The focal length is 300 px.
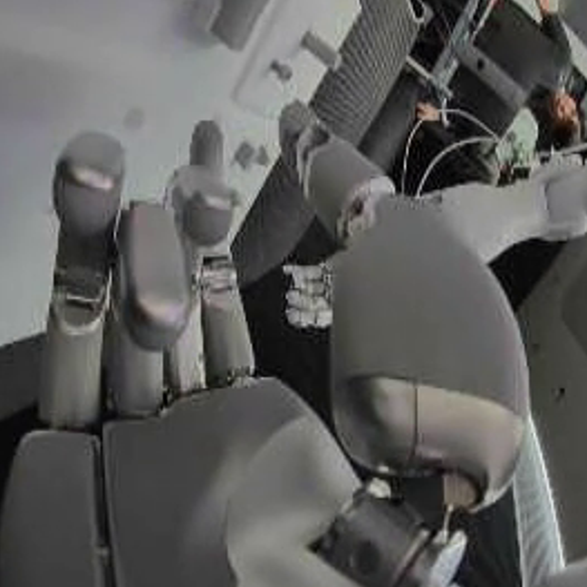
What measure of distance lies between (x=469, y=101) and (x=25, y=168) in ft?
4.768

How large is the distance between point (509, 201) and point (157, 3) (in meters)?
0.518

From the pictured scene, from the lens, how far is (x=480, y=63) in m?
0.952

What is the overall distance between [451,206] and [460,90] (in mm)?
999

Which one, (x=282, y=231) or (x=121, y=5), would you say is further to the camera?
(x=282, y=231)

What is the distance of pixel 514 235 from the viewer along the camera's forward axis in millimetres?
401

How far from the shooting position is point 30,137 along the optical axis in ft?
0.364

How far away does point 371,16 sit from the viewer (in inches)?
13.71

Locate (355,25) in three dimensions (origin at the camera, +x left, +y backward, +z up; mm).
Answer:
(-94, -330, 282)

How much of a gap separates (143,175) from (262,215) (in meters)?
0.302

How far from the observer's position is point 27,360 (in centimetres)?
23.5

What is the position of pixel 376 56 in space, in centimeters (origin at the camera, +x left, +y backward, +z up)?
(-16.0, -45.7, 33.1)

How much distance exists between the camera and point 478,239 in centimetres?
40.3

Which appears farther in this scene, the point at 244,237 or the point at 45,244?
the point at 244,237

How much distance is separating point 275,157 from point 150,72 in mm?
249

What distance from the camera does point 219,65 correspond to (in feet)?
0.652

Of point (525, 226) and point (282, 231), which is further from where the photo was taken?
point (282, 231)

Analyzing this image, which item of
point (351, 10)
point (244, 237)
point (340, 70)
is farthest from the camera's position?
point (244, 237)

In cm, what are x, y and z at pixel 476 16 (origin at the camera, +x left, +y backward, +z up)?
(-84.6, -93.6, 89.5)

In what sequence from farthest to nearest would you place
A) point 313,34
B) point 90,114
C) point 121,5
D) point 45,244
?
1. point 313,34
2. point 45,244
3. point 90,114
4. point 121,5

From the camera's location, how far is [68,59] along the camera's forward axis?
0.104 m

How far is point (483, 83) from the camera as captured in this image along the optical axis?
3.305 ft

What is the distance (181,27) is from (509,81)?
1.320 m
